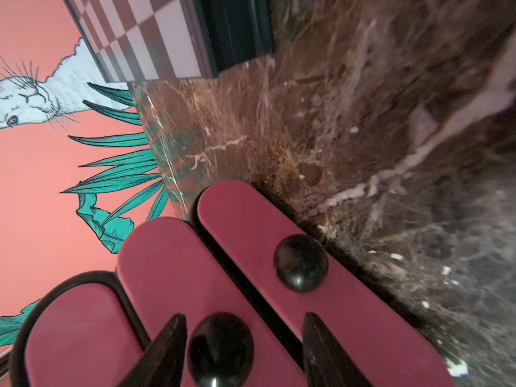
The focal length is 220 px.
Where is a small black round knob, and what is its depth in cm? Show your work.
Position in the image: (299, 260)
Edges: (284, 284), (317, 241)
Apparent span = √((317 − 284)² + (284 − 241)²) = 54 px
Real span ≈ 2.9 cm
Distance from the camera = focal length × real span ÷ apparent span = 220 × 2.9 ÷ 54 = 11.8 cm
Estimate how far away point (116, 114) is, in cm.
40.2
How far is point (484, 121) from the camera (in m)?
0.065
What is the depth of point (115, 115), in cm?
40.3
